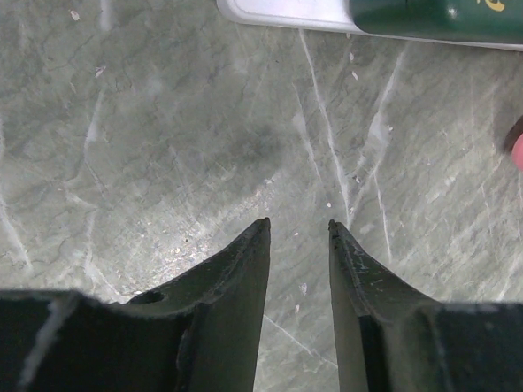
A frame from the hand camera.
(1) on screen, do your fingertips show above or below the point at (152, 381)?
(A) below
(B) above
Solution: B
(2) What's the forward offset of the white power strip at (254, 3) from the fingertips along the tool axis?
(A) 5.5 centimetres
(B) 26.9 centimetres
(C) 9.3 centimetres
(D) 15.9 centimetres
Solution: A
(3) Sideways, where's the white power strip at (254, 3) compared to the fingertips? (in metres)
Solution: left: 0.016 metres
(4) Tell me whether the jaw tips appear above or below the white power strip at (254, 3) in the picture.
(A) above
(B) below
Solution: B
